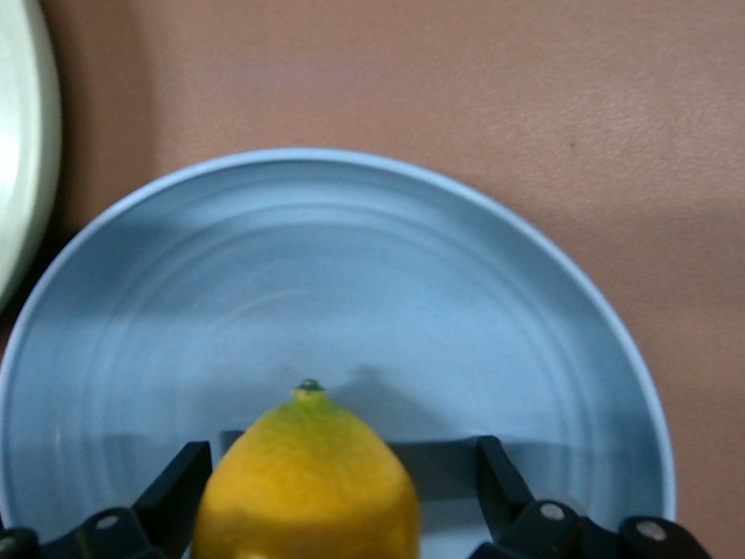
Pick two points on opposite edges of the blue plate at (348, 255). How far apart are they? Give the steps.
Actual size: about 17.1 cm
Edges: (8, 347), (629, 336)
Apparent size = sqrt((629 - 8)^2 + (347 - 336)^2) = 621 px
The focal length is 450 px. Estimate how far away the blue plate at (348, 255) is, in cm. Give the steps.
Depth = focal length * actual size / apparent size = 450 * 17.1 / 621 = 12.4 cm
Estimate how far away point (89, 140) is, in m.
0.146
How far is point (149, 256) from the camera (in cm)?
13.0
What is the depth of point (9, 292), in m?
0.133
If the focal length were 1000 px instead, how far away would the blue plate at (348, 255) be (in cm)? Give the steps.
Depth = focal length * actual size / apparent size = 1000 * 17.1 / 621 = 27.5 cm
